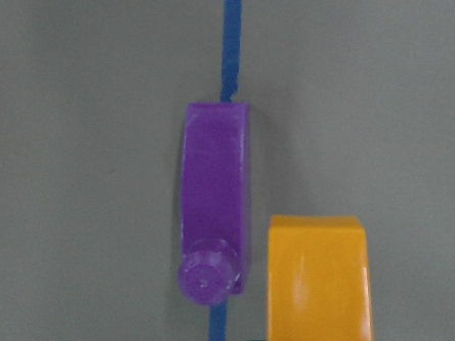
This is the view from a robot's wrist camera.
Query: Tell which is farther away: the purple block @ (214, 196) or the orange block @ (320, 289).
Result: the purple block
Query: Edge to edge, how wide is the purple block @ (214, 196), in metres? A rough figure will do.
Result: 0.03 m
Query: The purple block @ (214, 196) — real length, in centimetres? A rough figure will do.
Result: 9 cm
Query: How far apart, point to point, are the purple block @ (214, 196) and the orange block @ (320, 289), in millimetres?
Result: 94 mm
